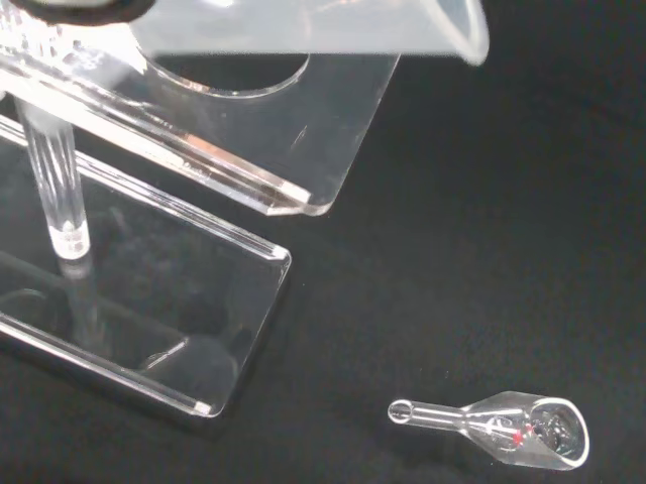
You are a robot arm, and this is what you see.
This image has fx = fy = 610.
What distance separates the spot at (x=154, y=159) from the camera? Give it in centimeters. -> 13.7 cm
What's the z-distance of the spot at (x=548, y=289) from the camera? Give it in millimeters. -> 371 mm
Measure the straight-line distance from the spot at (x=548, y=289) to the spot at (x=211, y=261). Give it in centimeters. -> 20.0 cm
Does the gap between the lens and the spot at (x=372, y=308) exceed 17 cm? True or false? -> true
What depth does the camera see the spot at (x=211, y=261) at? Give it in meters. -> 0.320 m
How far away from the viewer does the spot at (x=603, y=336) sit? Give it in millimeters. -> 367 mm
